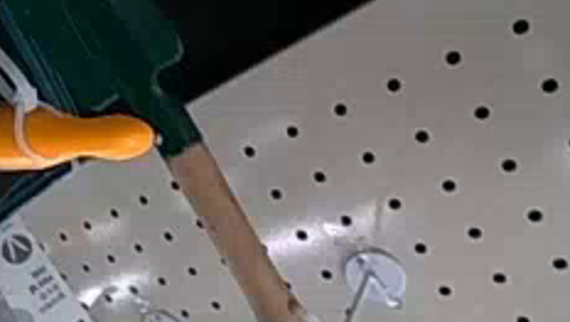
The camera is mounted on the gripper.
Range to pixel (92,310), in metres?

0.405 m

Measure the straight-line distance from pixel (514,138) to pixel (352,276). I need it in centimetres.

11.7 cm

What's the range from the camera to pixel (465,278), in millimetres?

291 mm

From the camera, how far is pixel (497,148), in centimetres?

25.5 cm

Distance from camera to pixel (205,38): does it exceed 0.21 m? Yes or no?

yes

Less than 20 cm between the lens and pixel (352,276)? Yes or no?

no

